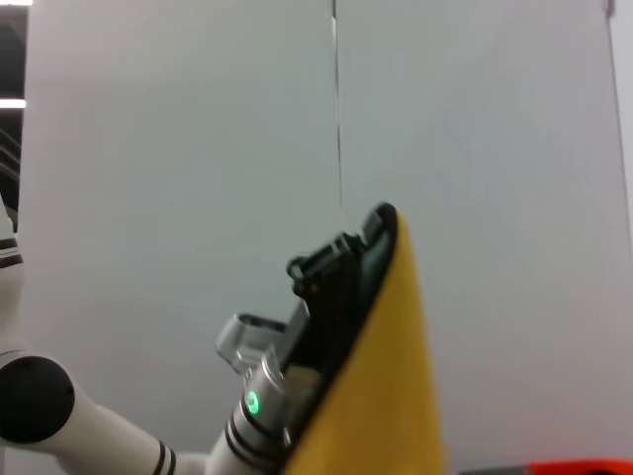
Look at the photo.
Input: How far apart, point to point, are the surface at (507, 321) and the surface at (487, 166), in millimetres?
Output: The distance is about 204 millimetres.
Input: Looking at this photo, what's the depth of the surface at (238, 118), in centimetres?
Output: The surface at (238, 118) sits about 75.6 centimetres away.
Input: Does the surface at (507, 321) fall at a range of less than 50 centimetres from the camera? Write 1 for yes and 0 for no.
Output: 0
